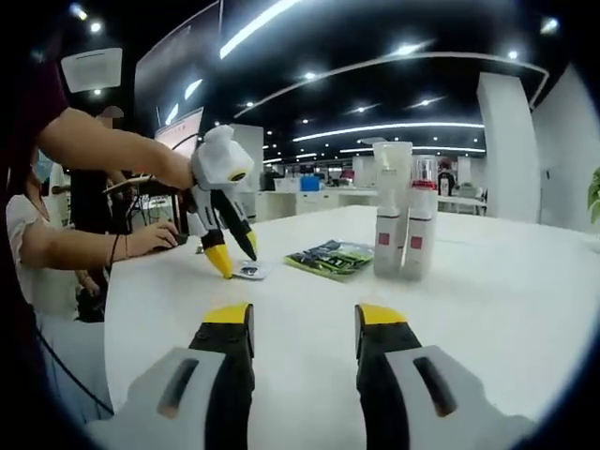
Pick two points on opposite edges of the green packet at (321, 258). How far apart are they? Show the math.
Physical size: about 12.8 cm
Edge pixels: (292, 254), (366, 264)
Size in the image = sqrt((366 - 292)^2 + (264 - 254)^2) = 75 px
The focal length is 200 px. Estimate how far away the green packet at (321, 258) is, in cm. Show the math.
Distance = focal length * physical size / size in the image = 200 * 12.8 / 75 = 34.1 cm
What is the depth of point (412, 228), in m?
0.225
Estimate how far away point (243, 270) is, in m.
0.288
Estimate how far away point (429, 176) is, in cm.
22.6
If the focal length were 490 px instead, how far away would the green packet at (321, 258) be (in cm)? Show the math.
Distance = focal length * physical size / size in the image = 490 * 12.8 / 75 = 83.6 cm
